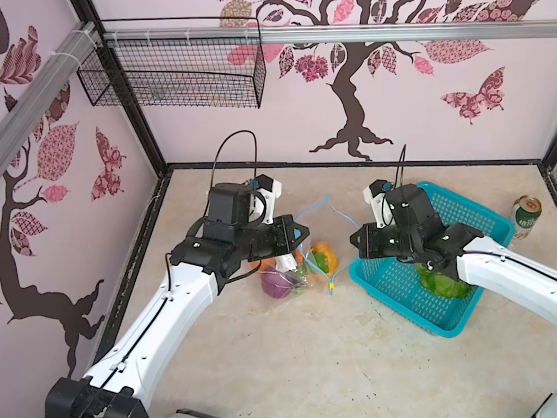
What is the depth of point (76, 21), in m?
0.886
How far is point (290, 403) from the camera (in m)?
0.826
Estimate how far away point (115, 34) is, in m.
0.922
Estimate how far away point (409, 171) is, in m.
1.224
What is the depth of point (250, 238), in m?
0.670
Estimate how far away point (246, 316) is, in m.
0.944
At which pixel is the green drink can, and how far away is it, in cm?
(526, 210), 98.6 cm
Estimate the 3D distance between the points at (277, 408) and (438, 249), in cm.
48.1
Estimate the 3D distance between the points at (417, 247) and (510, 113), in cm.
70.8
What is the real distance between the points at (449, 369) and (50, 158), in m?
0.916
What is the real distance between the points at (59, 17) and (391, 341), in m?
0.987
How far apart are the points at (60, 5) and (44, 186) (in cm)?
37.8
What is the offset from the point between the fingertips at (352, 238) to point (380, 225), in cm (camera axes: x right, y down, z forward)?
5.1, -3.2, -8.4
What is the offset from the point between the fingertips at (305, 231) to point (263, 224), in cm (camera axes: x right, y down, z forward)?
-6.3, -1.9, -10.8
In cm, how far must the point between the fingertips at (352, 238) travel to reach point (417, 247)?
21.9
